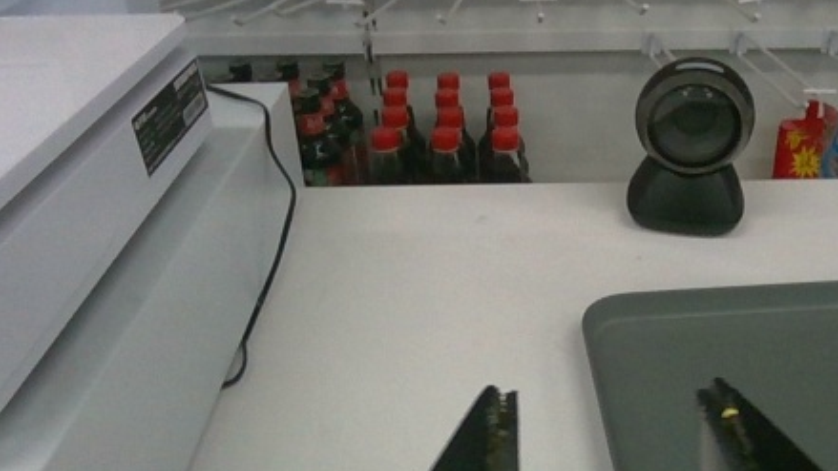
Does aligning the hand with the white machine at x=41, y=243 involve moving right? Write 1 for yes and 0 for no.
0
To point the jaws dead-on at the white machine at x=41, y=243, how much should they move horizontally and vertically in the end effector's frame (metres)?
0.196 m left; 0.081 m down.
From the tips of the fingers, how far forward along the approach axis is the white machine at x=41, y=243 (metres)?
0.175 m.
